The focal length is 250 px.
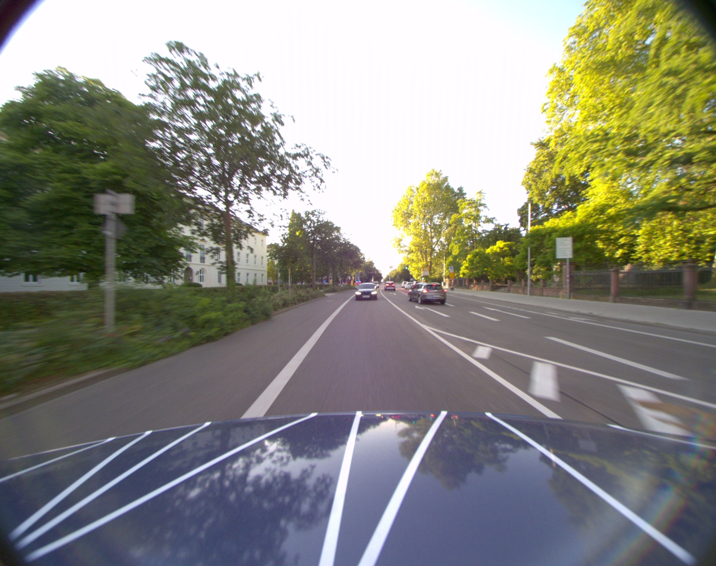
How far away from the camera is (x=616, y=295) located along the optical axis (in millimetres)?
14883

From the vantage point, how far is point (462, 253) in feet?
149

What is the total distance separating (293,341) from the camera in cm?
744

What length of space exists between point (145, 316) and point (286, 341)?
365 cm

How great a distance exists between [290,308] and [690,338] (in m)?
16.8

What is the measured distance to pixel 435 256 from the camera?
2512 inches

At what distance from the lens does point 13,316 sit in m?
7.99

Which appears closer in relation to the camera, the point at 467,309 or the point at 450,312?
the point at 450,312

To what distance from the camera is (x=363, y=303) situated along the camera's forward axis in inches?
752

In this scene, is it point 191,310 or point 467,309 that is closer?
point 191,310

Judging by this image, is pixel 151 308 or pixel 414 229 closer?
pixel 151 308

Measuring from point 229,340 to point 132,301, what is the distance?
8.59 feet

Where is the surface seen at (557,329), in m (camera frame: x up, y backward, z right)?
(-1.51, -8.63, 6.79)

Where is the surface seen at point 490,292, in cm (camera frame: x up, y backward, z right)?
(-79, -3086, 1608)

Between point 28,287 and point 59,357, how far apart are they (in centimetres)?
2649

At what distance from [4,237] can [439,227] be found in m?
61.7

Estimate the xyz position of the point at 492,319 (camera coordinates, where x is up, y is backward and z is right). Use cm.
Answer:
(-147, -1081, 572)

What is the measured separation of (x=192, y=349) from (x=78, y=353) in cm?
200

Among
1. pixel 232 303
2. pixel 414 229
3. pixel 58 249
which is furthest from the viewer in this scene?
pixel 414 229

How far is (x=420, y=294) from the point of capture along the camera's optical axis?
1669cm

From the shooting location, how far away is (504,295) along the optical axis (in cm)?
2480

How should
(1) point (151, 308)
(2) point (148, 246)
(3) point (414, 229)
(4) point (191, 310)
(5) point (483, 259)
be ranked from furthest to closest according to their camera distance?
(3) point (414, 229)
(5) point (483, 259)
(2) point (148, 246)
(4) point (191, 310)
(1) point (151, 308)

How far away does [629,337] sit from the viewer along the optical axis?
7597 mm
